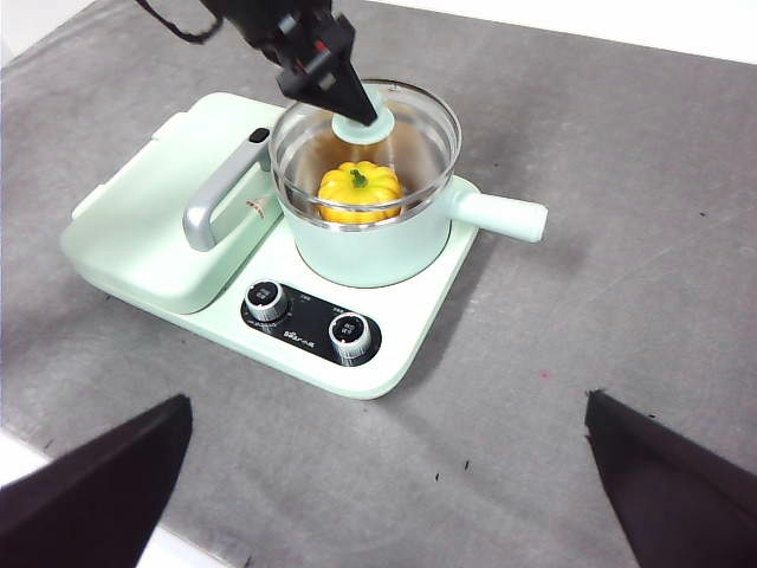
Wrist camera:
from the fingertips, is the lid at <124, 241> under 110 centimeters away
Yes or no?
Yes.
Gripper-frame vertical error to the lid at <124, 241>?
Down by 7.1 centimeters.
